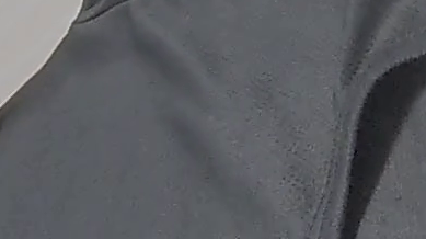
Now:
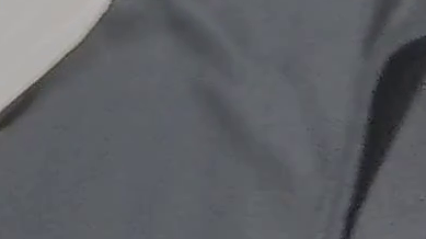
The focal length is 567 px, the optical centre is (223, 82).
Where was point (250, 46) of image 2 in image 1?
[221, 71]
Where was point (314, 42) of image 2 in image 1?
[290, 65]
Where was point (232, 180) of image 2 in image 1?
[208, 219]
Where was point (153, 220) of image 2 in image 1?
out of view
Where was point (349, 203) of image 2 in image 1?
out of view
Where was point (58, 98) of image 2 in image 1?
[24, 128]
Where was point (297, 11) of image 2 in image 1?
[270, 31]
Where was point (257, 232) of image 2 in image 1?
out of view
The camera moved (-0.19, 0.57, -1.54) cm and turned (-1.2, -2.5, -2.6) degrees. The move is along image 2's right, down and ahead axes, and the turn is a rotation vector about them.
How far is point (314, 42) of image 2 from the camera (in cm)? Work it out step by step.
In image 1: (290, 65)
Lens distortion: small
With the camera's turn undone = (290, 65) rotated by (1.2, 2.5, 2.6) degrees = (316, 57)
Parallax in y = 57 - 42 = 15 px
Pixels from centre = 57 - 82 = -25 px
Depth = (focal length · move down - pixels from centre · move ahead) / parallax = (567 · 0.57 - (-25) · (-1.54)) / 15 = (323.19 - 38.5) / 15 = 284.69 / 15 = 19.0 cm
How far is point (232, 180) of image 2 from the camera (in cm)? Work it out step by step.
In image 1: (208, 219)
Lens distortion: small
With the camera's turn undone = (208, 219) rotated by (1.2, 2.5, 2.6) degrees = (227, 206)
Parallax in y = 206 - 180 = 26 px
Pixels from centre = 206 - 82 = 124 px
Depth = (focal length · move down - pixels from centre · move ahead) / parallax = (567 · 0.57 - 124 · (-1.54)) / 26 = (323.19 - (-190.96)) / 26 = 514.15 / 26 = 19.8 cm
